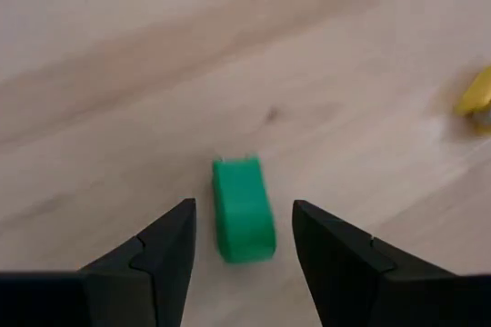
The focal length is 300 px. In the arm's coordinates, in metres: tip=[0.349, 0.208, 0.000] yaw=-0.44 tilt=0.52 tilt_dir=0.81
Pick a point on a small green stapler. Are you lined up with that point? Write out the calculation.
Small green stapler: pixel (242, 209)
Where the gripper would land: (247, 213)
Offset right in the image ≈ -0.004 m
Offset up in the image ≈ 0.001 m
Image right, in the arm's axes = (cos(yaw), sin(yaw)) = (cos(-0.44), sin(-0.44)) = (0.905, -0.426)
Image up, in the arm's axes = (-sin(yaw), cos(yaw)) = (0.426, 0.905)
Move = offset right * image right + offset up * image up = -0.004 * (0.905, -0.426) + 0.001 * (0.426, 0.905) = (-0.003, 0.003) m
Target = tip + move = (0.349, 0.208) + (-0.003, 0.003) = (0.346, 0.211) m
Distance to move = sqrt((-0.003)^2 + 0.003^2) = 0.004 m
Lined up (within 0.02 m)? 0.004 < 0.02, so yes
